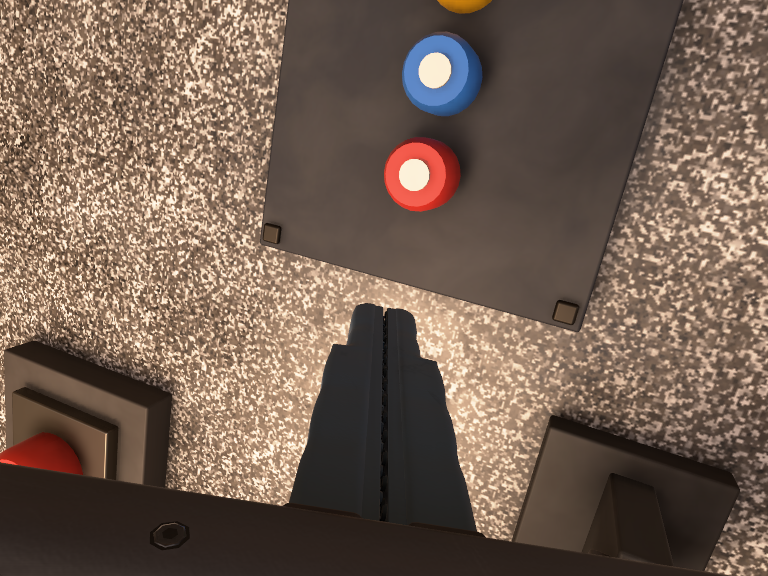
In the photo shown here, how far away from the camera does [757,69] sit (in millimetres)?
250

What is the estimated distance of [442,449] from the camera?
115 millimetres

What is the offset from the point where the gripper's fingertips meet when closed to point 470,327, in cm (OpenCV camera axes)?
(5.5, 0.6, 11.7)

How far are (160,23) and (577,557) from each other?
0.39 meters

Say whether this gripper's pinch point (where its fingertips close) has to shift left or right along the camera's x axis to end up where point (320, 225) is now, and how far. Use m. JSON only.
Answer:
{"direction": "left", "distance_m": 0.037}

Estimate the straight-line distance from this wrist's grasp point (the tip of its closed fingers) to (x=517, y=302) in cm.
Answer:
11.0

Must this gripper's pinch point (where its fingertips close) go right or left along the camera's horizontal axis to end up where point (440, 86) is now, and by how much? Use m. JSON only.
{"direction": "right", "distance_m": 0.029}

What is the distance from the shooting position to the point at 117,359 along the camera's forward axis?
432mm

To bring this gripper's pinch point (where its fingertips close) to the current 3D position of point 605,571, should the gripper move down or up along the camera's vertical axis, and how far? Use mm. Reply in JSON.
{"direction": "down", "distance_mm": 21}

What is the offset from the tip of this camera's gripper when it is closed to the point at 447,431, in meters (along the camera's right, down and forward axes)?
(0.016, 0.015, -0.085)

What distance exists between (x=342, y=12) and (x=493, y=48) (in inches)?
3.39

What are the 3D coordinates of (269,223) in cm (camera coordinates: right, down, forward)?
(-7.1, -4.0, 32.7)

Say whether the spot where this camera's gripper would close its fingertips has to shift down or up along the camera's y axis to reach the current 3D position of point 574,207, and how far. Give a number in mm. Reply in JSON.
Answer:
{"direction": "up", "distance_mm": 60}

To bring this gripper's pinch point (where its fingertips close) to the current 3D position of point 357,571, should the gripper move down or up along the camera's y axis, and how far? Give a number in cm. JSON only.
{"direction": "down", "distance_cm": 1.7}

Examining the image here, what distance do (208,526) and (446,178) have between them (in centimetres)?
22.0

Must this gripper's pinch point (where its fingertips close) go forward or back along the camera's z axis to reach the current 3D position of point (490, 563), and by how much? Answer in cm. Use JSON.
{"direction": "back", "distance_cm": 13.6}

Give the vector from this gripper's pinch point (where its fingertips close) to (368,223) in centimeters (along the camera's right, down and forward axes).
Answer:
(-0.8, -5.6, 10.0)

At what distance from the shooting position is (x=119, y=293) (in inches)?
16.38

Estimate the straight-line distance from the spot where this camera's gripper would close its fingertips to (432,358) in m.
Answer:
0.14

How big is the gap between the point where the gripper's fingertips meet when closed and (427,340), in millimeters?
133
